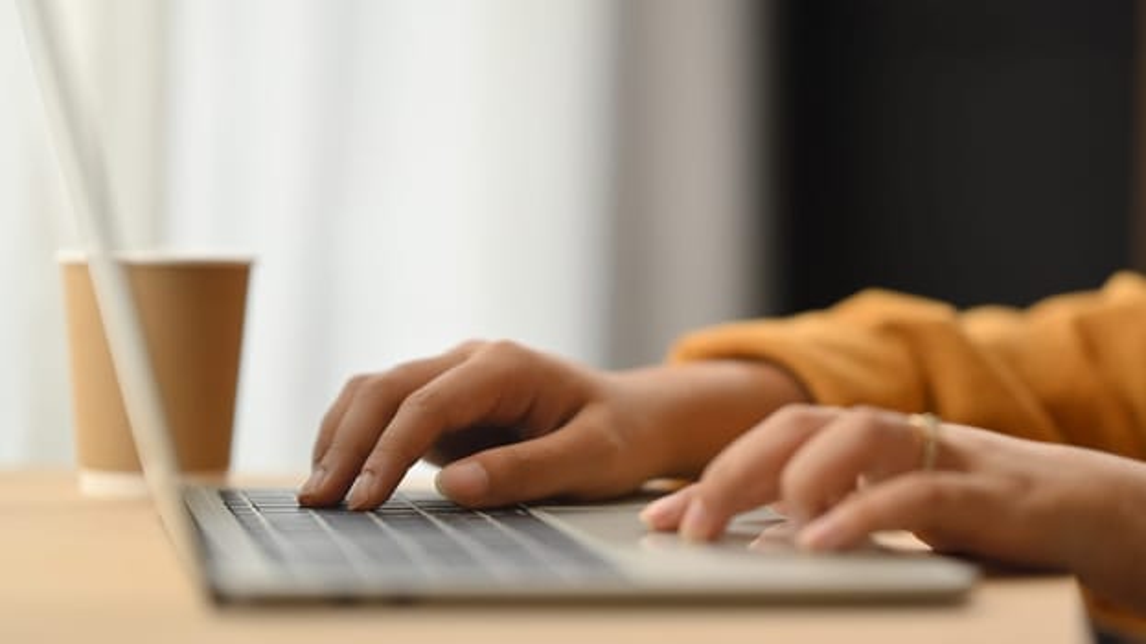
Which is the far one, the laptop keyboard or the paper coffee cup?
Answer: the paper coffee cup
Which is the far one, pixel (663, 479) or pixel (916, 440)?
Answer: pixel (663, 479)
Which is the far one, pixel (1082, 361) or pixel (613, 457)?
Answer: pixel (1082, 361)
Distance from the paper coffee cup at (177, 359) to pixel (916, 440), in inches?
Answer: 14.0in
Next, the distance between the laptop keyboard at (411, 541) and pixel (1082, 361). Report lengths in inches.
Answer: 22.3in
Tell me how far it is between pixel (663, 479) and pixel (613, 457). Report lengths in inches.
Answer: 2.9in
